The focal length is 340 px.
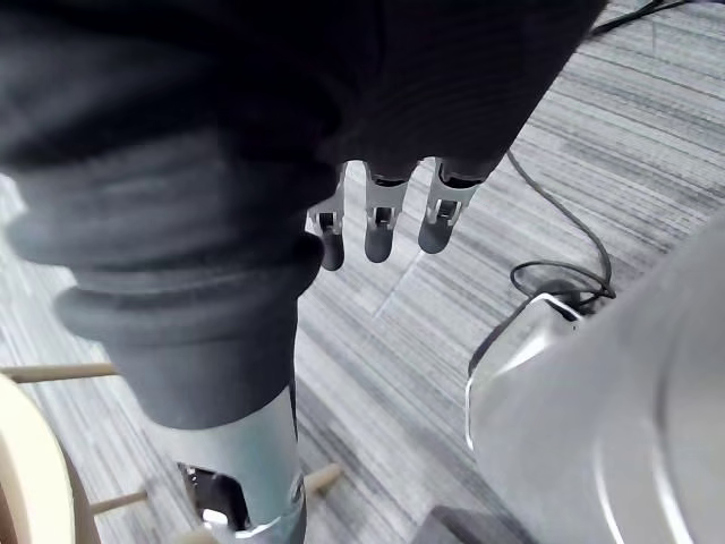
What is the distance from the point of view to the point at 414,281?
613mm

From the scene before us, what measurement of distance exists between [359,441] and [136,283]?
0.639 metres

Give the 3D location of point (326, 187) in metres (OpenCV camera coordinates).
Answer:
(-0.005, -0.018, 0.064)

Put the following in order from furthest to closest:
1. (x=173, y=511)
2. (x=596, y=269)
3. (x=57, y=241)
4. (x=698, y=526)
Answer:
(x=173, y=511)
(x=596, y=269)
(x=698, y=526)
(x=57, y=241)

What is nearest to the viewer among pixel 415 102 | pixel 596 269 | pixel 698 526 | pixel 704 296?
pixel 415 102

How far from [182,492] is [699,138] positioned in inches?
45.73

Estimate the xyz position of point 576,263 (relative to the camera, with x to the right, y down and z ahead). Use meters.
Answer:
(0.329, -0.031, 0.510)

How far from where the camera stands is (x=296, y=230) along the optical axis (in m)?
0.062

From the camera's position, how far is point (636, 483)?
16.6 centimetres

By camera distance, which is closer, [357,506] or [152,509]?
[357,506]

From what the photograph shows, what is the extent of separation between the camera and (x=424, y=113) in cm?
7.4

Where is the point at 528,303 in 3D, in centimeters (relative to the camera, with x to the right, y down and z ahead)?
(26.8, 2.9, 52.9)

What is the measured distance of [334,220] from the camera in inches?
6.20

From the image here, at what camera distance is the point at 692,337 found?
165mm

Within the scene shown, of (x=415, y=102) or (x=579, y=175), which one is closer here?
(x=415, y=102)

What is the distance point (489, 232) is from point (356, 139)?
1.775 feet

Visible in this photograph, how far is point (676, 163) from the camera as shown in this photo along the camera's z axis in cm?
46.9

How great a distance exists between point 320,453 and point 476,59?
0.703 m

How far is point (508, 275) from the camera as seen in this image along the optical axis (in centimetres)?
54.7

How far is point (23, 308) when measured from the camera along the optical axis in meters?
1.272

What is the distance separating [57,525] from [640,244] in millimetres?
737

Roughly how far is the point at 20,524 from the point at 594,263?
2.421 ft
